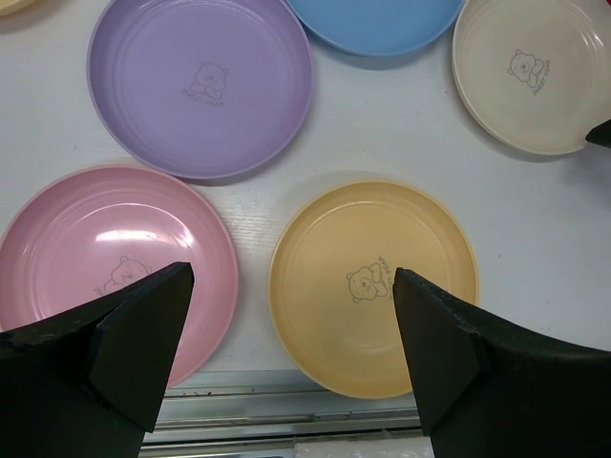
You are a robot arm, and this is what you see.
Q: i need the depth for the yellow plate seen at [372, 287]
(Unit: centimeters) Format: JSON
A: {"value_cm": 36.3}
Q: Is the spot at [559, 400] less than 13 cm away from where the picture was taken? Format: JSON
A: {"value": true}
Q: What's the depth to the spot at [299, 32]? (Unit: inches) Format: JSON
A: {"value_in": 13.9}
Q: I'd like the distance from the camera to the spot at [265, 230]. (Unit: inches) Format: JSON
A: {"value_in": 14.0}
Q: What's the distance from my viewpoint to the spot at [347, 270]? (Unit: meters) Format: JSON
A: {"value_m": 0.361}
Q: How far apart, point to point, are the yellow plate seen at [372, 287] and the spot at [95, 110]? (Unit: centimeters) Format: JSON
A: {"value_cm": 29.6}
